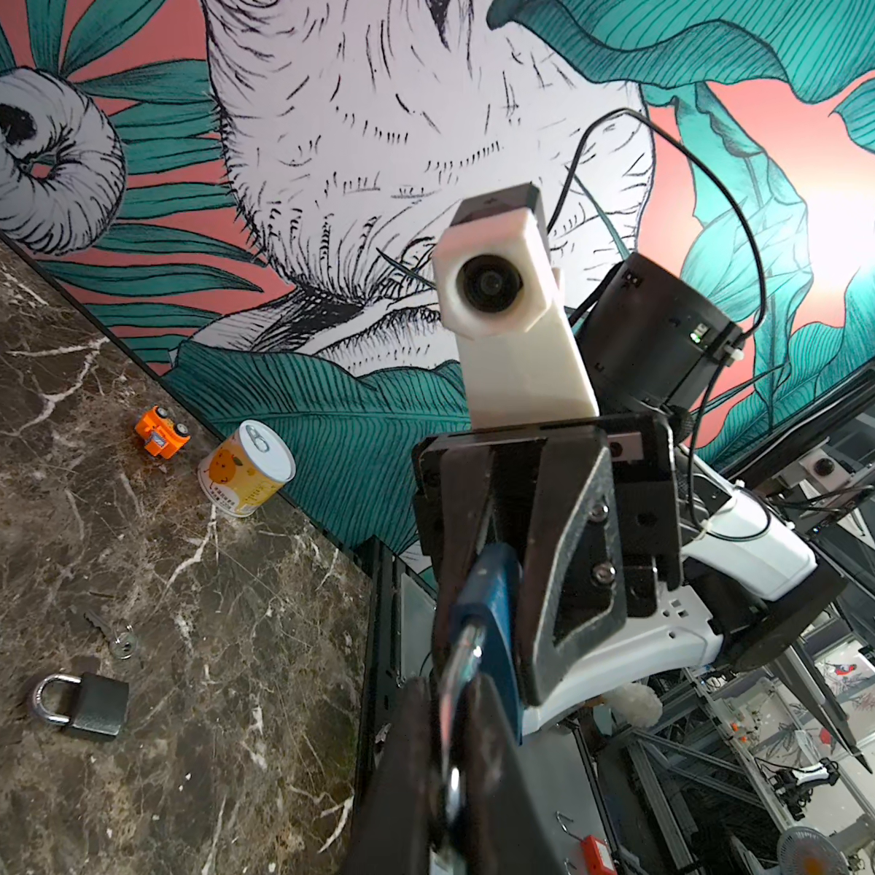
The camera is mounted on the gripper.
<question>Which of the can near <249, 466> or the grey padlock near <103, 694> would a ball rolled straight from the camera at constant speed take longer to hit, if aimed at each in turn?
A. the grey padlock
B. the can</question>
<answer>B</answer>
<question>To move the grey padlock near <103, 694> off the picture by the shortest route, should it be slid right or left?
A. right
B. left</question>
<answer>B</answer>
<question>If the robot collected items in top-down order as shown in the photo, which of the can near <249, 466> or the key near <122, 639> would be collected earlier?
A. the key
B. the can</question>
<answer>B</answer>
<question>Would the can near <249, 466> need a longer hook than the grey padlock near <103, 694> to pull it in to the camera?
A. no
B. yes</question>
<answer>B</answer>
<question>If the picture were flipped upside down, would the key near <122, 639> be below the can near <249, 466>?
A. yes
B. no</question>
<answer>B</answer>
